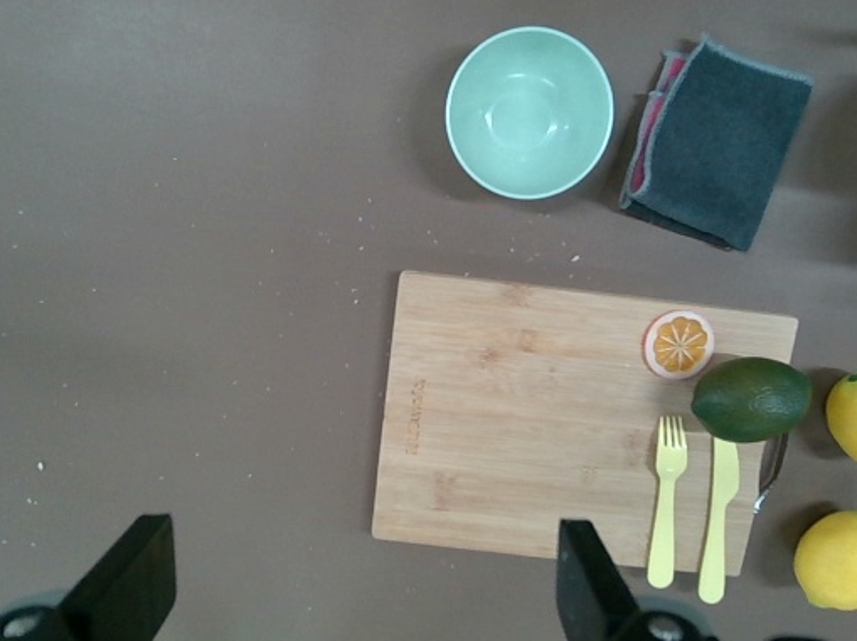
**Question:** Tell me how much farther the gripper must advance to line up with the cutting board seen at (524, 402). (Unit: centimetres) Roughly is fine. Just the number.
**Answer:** 37

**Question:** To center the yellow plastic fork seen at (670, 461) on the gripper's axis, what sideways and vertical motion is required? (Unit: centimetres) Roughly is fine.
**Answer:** right: 23; down: 12

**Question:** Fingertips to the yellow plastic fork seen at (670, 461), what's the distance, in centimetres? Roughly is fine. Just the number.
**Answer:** 44

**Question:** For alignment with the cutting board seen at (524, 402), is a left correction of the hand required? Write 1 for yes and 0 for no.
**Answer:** 0

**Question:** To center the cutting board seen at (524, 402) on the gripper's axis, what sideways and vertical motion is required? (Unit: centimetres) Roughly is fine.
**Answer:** right: 11; down: 7

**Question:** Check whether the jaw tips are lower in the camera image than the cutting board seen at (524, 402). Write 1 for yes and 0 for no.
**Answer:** 1

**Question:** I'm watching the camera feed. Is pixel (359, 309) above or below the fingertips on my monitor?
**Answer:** above

